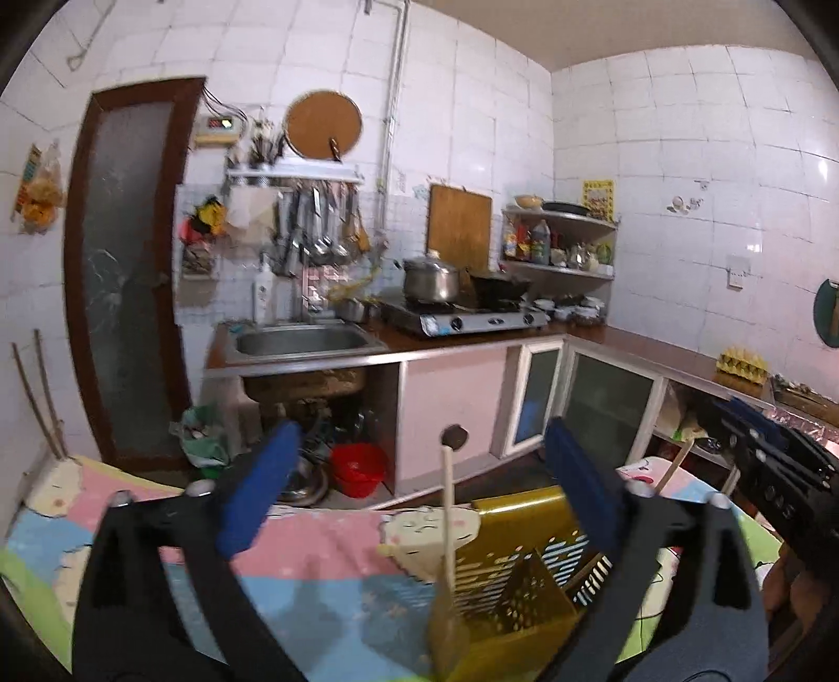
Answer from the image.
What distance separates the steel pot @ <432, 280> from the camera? The depth is 1.24m.
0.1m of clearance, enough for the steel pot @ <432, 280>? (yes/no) No
